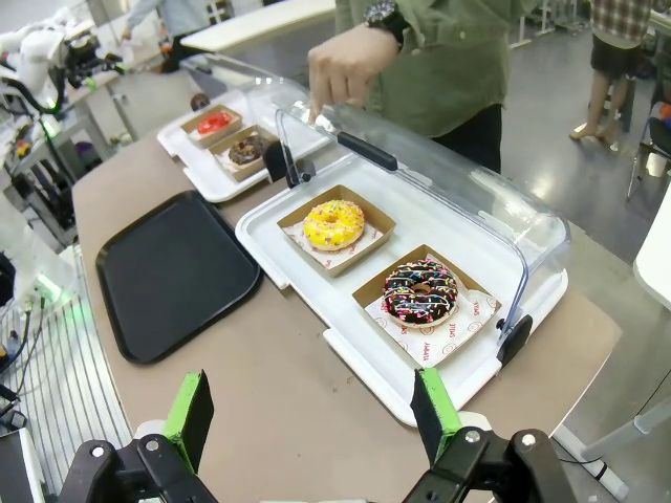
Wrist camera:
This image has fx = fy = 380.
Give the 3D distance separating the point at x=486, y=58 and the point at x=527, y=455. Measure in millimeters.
673 mm
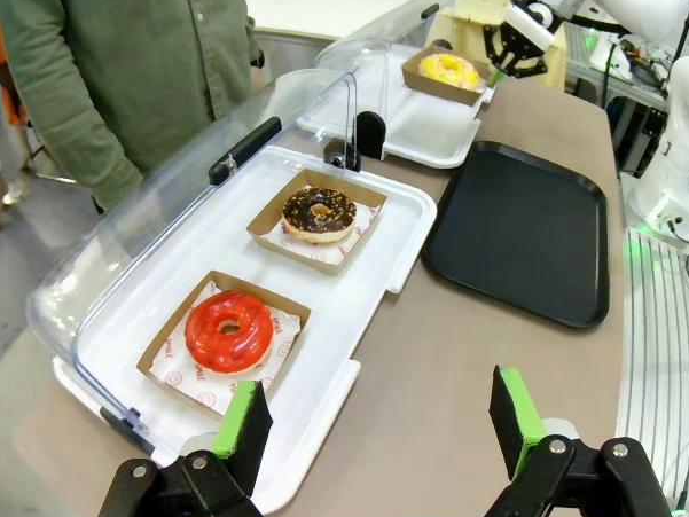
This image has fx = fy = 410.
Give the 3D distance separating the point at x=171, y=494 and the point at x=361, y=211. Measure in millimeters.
493 mm
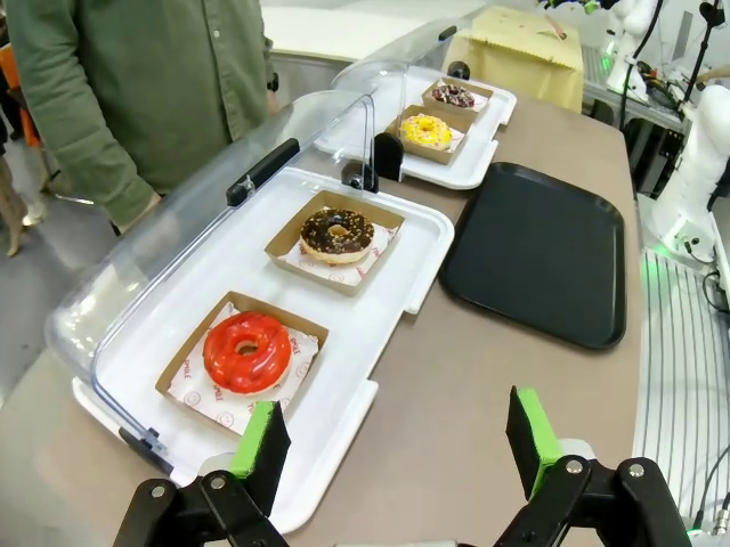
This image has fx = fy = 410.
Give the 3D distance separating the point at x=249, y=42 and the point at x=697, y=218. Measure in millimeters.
1004 mm
